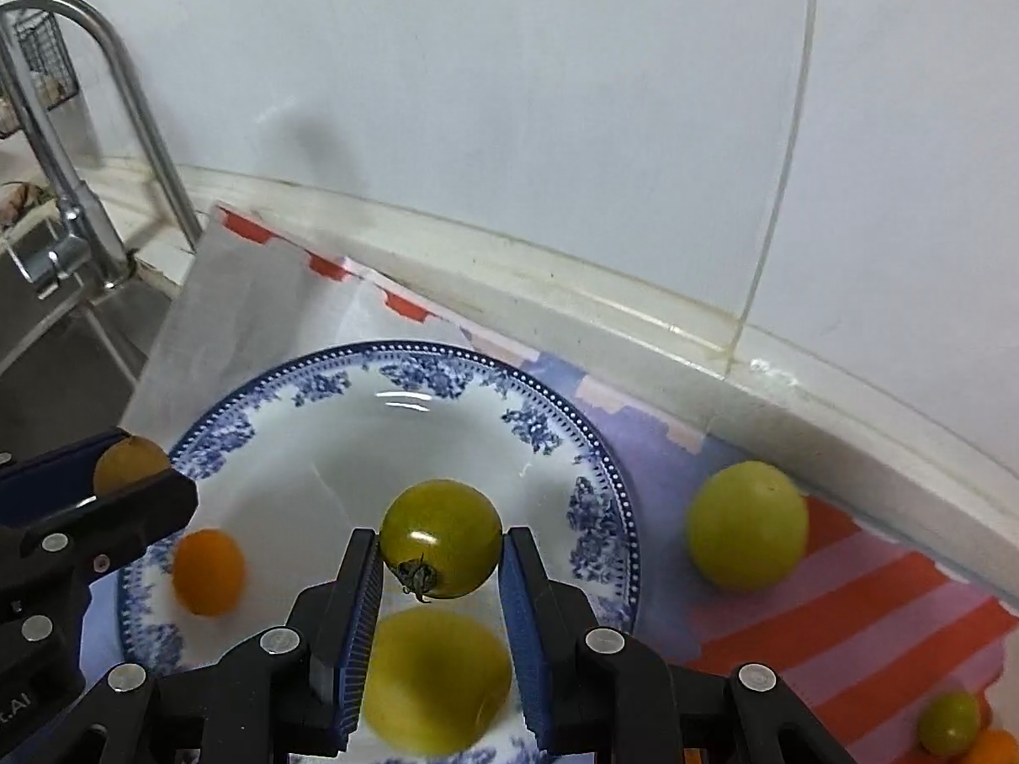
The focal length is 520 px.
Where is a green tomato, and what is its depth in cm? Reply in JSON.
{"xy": [442, 538], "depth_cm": 10.7}
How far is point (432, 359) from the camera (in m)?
0.250
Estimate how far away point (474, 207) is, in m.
0.227
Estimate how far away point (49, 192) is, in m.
0.660
